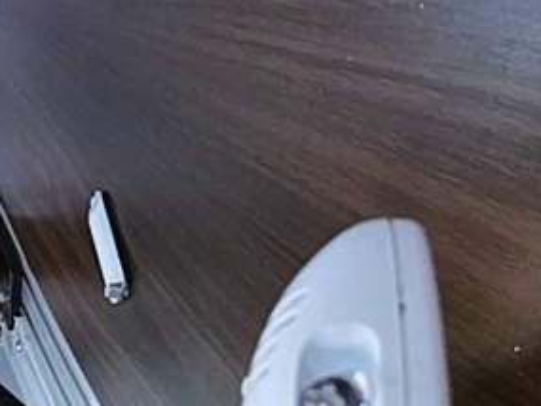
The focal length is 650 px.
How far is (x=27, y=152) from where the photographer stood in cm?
50.1

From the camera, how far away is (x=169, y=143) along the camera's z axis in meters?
0.278

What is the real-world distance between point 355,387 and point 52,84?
1.413 feet

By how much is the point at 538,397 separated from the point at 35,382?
461 millimetres

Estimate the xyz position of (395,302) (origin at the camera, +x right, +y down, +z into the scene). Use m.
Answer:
(0.011, 0.009, 0.058)

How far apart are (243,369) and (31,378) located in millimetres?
353

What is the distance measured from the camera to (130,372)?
1.077 ft

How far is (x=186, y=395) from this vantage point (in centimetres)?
27.5

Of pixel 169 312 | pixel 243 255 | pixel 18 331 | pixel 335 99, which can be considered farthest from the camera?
pixel 18 331

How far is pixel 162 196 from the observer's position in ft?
0.936

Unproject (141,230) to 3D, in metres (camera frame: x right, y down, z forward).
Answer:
(-0.062, 0.014, 0.306)

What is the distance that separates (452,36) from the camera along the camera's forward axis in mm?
149

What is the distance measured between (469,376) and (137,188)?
0.200 metres

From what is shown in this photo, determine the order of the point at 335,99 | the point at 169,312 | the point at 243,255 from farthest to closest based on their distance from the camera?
the point at 169,312, the point at 243,255, the point at 335,99

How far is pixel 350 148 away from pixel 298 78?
0.109ft

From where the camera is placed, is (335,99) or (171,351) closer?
(335,99)

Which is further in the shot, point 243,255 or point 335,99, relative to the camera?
point 243,255

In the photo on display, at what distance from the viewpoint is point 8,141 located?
0.570 metres

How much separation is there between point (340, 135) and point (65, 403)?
1.121ft

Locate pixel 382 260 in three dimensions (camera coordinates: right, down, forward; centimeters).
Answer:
(1.1, 0.6, 6.1)

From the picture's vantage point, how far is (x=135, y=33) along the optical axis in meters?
0.309

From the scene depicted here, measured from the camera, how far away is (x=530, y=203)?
133mm
